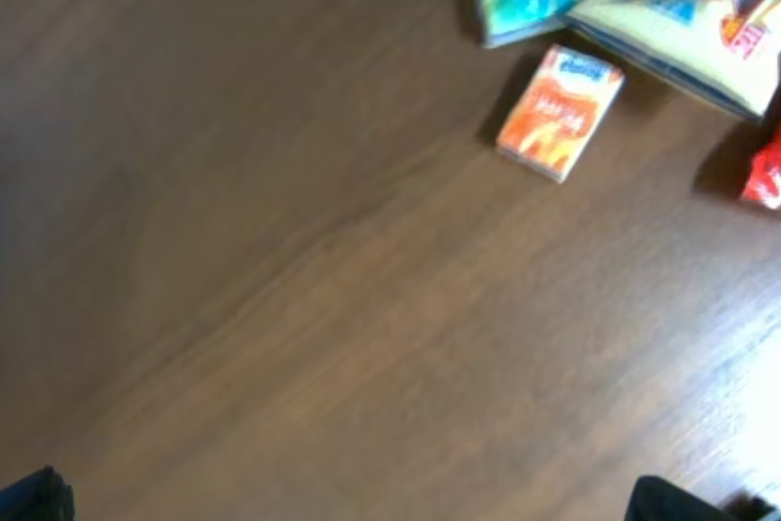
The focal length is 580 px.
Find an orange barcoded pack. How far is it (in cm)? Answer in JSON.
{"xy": [567, 99], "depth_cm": 38.6}
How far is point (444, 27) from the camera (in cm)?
43.2
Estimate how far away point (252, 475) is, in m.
0.448
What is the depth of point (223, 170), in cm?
46.2
